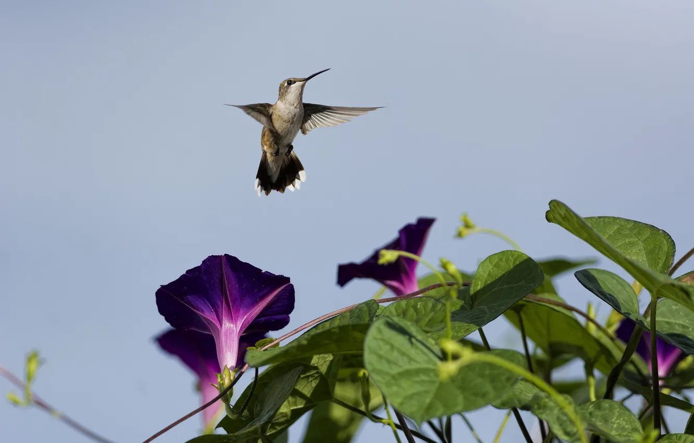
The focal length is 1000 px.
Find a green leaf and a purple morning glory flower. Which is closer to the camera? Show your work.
Green leaf: at (424, 375), depth ≈ 41.7 cm
Purple morning glory flower: at (227, 303), depth ≈ 55.4 cm
Comparison: 41.7 < 55.4
Closer to the camera: green leaf
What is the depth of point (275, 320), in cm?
56.3
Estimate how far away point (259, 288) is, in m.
0.551
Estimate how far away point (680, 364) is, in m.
0.695
